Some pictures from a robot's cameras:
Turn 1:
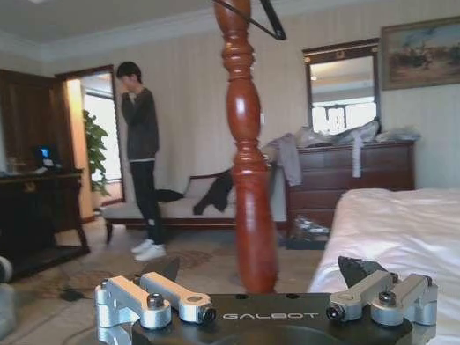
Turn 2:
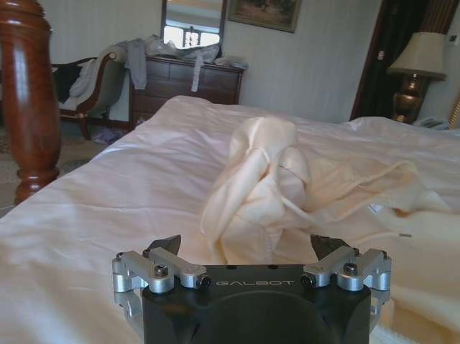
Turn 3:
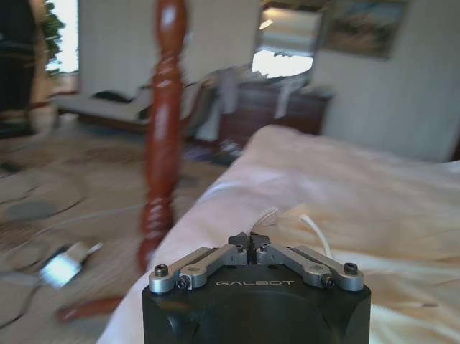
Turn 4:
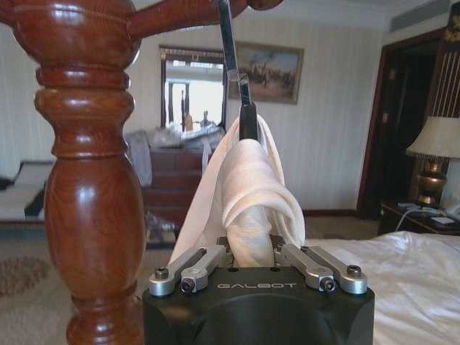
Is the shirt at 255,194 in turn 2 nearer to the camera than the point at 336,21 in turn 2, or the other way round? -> shirt at 255,194 in turn 2
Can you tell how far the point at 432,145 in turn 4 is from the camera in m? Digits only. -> 2.22
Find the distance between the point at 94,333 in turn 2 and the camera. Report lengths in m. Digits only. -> 0.17
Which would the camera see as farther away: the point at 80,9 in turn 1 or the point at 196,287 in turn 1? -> point at 80,9 in turn 1
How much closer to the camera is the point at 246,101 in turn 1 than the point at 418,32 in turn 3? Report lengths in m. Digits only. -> 2.33
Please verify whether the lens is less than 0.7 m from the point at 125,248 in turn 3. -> no
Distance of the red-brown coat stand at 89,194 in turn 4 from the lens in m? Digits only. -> 0.23
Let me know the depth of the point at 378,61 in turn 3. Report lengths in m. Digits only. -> 3.23
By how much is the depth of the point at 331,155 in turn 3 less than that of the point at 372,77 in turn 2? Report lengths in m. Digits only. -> 2.27
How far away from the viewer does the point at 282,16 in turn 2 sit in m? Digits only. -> 3.30
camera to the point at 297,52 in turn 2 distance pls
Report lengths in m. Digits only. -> 3.45
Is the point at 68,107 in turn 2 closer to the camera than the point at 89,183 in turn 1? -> yes
